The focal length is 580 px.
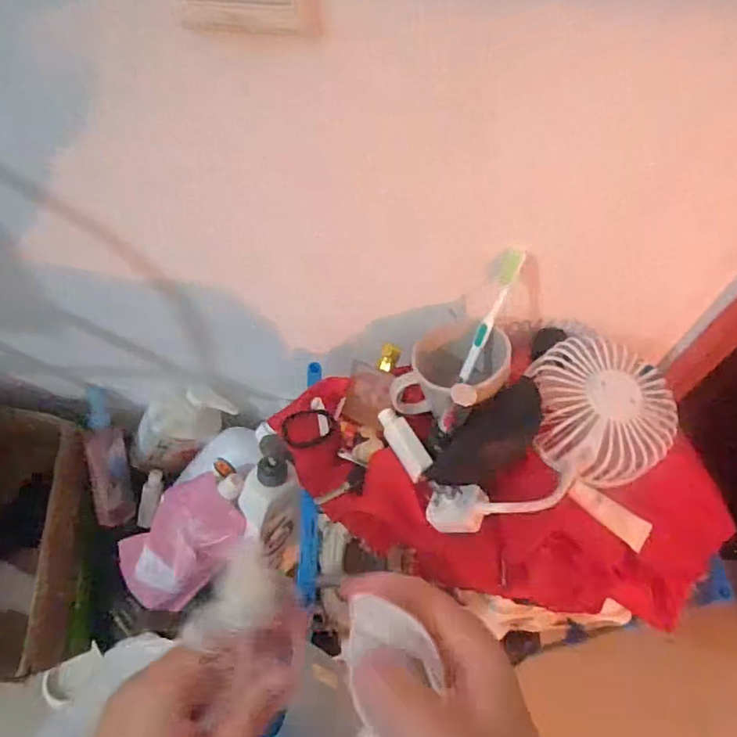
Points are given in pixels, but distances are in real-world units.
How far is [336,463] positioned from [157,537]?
0.297 m

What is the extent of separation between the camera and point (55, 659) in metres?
0.727

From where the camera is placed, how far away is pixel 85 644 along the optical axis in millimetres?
768

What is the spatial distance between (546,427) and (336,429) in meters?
0.207

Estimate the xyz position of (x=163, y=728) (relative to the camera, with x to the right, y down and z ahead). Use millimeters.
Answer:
(-104, 183, 295)

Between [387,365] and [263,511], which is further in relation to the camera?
[263,511]

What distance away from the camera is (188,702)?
0.302m

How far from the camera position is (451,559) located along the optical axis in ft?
1.719

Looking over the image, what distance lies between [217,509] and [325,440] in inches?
9.28

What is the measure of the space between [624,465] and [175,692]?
409mm

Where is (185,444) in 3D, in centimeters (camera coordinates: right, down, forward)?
(-24.4, 10.2, 77.3)

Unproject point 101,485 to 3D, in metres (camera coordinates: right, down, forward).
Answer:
(-0.366, 0.160, 0.794)

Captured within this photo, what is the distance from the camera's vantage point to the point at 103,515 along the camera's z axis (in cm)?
79.8

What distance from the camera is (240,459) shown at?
834 millimetres

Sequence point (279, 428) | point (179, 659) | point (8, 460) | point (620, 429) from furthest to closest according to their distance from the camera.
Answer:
1. point (8, 460)
2. point (279, 428)
3. point (620, 429)
4. point (179, 659)

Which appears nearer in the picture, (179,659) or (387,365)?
(179,659)

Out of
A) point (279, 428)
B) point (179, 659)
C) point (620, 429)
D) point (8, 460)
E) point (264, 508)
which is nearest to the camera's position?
point (179, 659)

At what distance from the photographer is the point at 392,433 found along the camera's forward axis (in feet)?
1.873

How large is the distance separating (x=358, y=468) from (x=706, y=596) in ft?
1.142

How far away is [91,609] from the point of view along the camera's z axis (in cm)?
77.8

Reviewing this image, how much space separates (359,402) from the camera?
616 millimetres

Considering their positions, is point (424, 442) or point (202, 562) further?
point (202, 562)

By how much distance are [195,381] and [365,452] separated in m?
0.286
